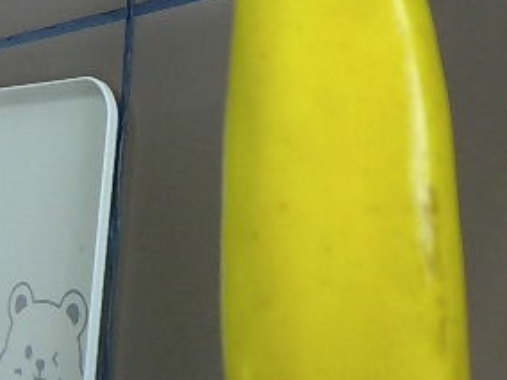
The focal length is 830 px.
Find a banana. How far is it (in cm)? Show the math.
Pixel: (341, 245)
Edges: (224, 196), (456, 185)
Span in the image = sqrt((456 - 224)**2 + (196 - 185)**2) = 232 px
Actual span ~ 3.6 cm
Distance = focal length * actual span / span in the image = 830 * 3.6 / 232 = 12.9 cm
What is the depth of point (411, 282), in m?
0.116
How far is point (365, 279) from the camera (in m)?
0.116
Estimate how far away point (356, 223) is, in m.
0.118
